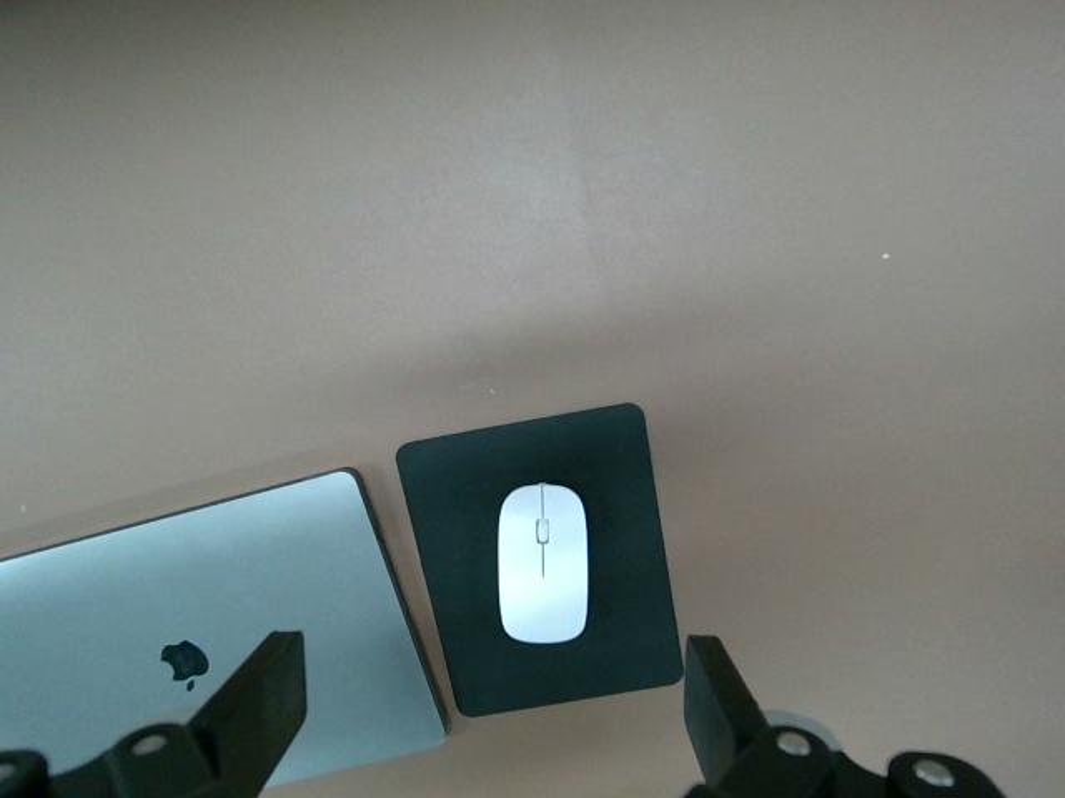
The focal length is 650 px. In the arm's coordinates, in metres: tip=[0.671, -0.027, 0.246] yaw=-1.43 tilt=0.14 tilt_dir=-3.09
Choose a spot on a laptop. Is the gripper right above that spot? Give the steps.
Laptop: at (185, 617)
Where the gripper would land: (526, 412)
Offset right in the image ≈ -0.231 m
Offset up in the image ≈ -0.133 m
Image right, in the arm's axes = (cos(yaw), sin(yaw)) = (cos(-1.43), sin(-1.43)) = (0.140, -0.990)
Image up, in the arm's axes = (-sin(yaw), cos(yaw)) = (0.990, 0.140)
Move = offset right × image right + offset up × image up = -0.231 × (0.140, -0.990) + (-0.133) × (0.990, 0.140) = (-0.164, 0.210) m
New position = tip + move = (0.671, -0.027) + (-0.164, 0.210) = (0.507, 0.183) m
Length of the move = √((-0.164)² + 0.210²) = 0.266 m
Lined up (within 0.02 m)? 0.266 ≥ 0.02, so no
